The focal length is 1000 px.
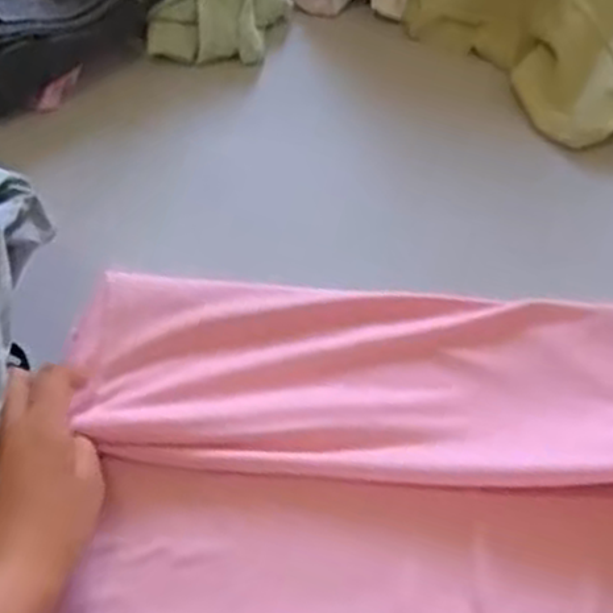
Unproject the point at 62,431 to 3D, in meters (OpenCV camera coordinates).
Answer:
(-0.128, 0.065, 0.538)

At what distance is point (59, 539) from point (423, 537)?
19.9 centimetres

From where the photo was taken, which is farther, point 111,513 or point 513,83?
point 513,83

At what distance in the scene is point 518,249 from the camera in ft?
2.352

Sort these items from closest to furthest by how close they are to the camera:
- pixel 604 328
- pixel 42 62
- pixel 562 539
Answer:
1. pixel 562 539
2. pixel 604 328
3. pixel 42 62

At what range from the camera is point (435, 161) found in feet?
2.423

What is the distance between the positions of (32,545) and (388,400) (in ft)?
0.739

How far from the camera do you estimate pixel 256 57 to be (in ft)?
2.513

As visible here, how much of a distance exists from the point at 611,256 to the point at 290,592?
0.320m

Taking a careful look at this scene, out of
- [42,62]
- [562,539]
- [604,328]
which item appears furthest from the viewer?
[42,62]

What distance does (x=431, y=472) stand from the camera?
23.38 inches

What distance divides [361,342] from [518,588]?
0.569 feet

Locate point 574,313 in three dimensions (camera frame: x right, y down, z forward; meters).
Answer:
(0.170, 0.004, 0.636)

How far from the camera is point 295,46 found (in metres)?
0.776

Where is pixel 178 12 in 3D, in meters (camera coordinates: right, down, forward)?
(-0.097, -0.222, 0.743)

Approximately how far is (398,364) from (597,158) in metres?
0.223

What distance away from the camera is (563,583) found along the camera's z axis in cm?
55.7

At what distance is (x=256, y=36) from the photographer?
29.87 inches

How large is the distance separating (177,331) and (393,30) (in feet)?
1.024

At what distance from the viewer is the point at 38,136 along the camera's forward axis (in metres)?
0.745

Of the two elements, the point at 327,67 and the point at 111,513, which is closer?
the point at 111,513

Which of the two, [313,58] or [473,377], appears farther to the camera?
[313,58]

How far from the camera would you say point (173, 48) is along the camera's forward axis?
0.753 m
